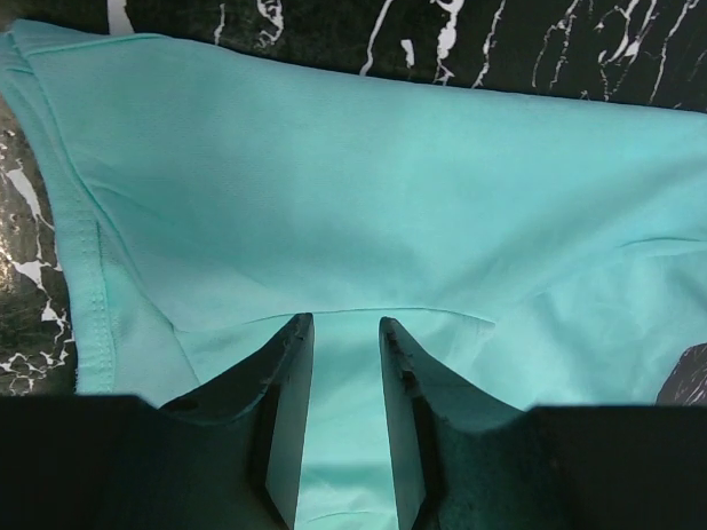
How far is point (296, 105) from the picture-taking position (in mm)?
177

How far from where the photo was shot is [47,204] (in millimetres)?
156

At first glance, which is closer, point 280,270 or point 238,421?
point 238,421

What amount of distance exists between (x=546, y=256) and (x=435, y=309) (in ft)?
0.293

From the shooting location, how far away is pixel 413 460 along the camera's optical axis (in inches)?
2.79

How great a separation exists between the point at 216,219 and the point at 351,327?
0.303ft

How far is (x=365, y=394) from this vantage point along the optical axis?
0.273 m

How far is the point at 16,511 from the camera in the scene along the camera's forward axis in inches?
1.15

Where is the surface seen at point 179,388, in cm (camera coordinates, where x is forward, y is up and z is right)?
(21.2, -5.9, -8.3)

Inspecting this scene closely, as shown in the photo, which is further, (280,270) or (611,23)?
(611,23)

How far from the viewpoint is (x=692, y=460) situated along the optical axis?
1.24 inches

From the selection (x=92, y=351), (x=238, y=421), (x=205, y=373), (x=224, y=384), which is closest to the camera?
(x=238, y=421)

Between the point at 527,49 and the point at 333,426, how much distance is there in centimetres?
23.7

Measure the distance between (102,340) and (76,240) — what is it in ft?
0.149

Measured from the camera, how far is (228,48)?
159mm

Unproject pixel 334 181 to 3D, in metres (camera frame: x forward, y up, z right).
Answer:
(0.202, 0.038, -0.009)

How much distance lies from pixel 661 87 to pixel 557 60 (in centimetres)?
9.7

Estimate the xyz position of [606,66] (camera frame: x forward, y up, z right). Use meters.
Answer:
(0.245, 0.109, 0.140)

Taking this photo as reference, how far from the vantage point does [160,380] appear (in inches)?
8.12

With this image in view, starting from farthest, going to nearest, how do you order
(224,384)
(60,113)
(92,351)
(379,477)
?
1. (379,477)
2. (92,351)
3. (60,113)
4. (224,384)

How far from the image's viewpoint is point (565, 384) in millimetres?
399

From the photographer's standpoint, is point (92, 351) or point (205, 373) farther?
point (205, 373)

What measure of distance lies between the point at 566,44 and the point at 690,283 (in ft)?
1.033
